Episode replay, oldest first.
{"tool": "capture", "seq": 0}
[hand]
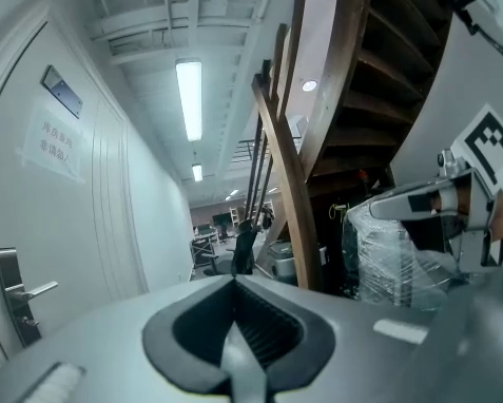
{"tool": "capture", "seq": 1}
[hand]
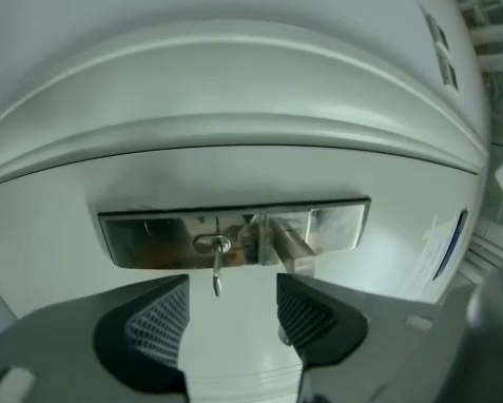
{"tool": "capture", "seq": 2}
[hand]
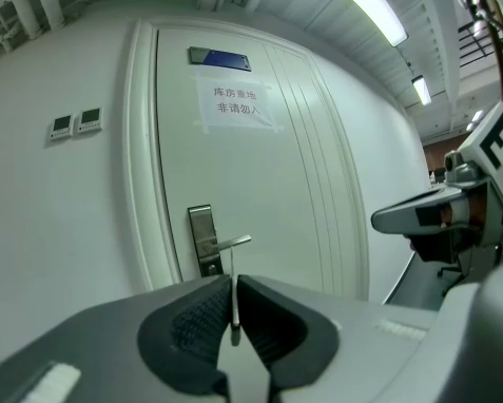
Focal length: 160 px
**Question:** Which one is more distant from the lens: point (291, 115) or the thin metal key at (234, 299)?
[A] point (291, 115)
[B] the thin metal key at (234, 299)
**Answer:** [A]

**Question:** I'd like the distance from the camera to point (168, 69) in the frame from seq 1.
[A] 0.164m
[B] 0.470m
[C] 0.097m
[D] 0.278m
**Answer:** [C]

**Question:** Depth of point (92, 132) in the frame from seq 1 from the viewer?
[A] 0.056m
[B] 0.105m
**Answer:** [B]

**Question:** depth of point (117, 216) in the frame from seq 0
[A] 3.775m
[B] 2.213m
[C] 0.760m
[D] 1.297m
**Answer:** [C]

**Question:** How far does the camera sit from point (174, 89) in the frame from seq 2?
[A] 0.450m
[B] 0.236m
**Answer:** [A]

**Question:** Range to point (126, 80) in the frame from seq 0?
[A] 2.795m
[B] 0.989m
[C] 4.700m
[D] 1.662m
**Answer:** [B]

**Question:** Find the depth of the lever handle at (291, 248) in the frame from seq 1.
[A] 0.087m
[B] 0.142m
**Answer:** [B]

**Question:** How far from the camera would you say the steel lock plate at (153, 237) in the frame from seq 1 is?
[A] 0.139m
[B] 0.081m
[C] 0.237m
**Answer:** [A]

